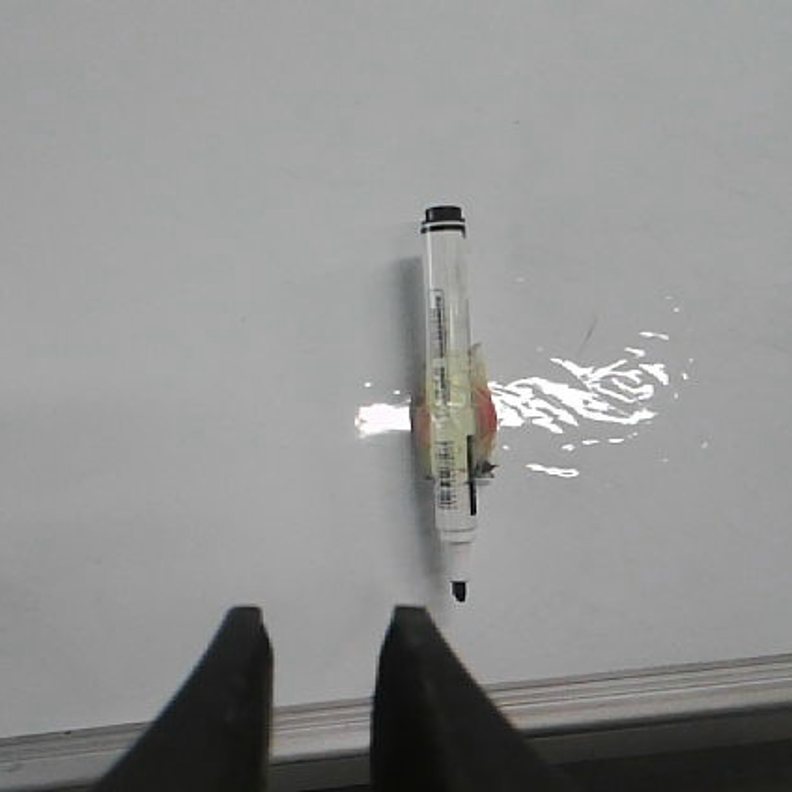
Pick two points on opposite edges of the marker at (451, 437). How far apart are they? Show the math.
Actual span ≈ 13.6 cm
Edges: (439, 206), (461, 599)
Span in the image = √((461 - 439)² + (599 - 206)²) = 394 px
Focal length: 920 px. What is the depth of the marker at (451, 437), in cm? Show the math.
Distance from the camera = focal length · actual span / span in the image = 920 · 13.6 / 394 = 31.8 cm
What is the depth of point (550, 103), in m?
0.344
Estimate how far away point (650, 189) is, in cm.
34.4
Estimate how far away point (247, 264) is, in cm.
33.7
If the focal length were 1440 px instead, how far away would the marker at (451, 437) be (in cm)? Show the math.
Distance from the camera = focal length · actual span / span in the image = 1440 · 13.6 / 394 = 49.7 cm
